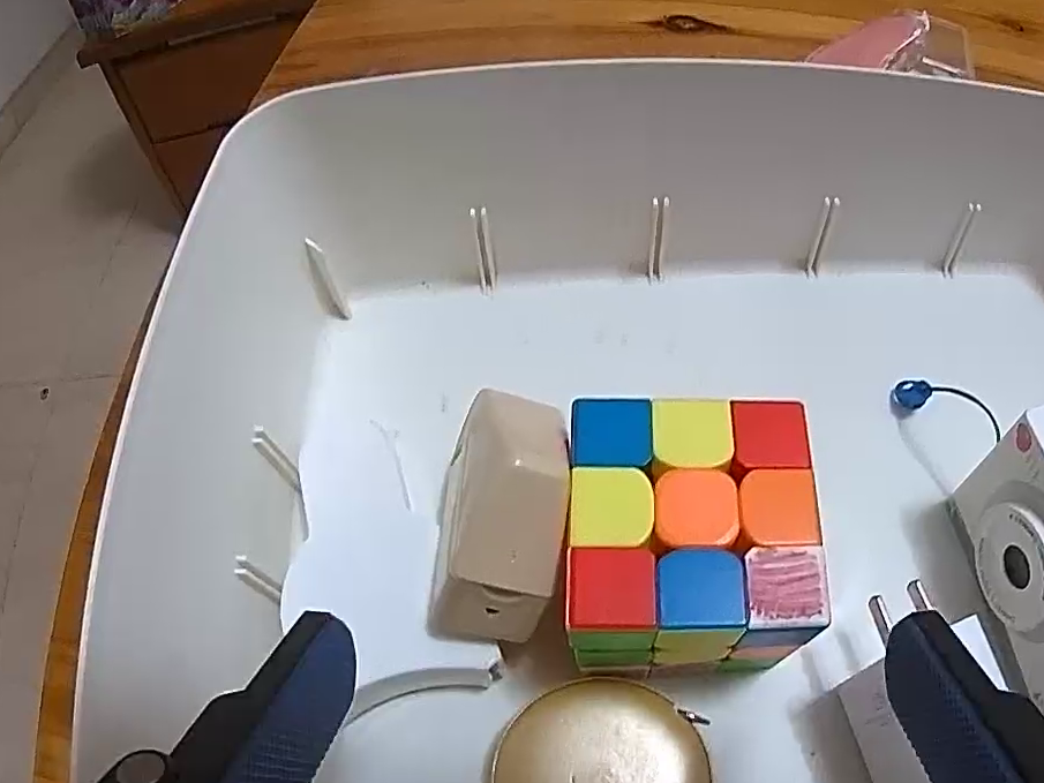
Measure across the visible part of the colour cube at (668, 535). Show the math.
Actual size ≈ 5.4 cm
Endpoints: (569, 535), (820, 535)
Size in pixels = 820 - 569 = 251 px
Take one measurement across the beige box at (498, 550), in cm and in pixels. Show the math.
Actual size ≈ 5.9 cm
Endpoints: (487, 640), (518, 397)
Size in pixels = √((518 - 487)² + (640 - 397)²) = 245 px
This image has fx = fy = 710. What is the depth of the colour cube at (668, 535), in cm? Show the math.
Distance = focal length · actual size / size in pixels = 710 · 5.4 / 251 = 15.3 cm
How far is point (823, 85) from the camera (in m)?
0.187
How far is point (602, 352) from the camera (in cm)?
23.3
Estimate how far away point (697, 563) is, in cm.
14.3
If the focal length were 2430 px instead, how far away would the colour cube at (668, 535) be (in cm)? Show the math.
Distance = focal length · actual size / size in pixels = 2430 · 5.4 / 251 = 52.3 cm
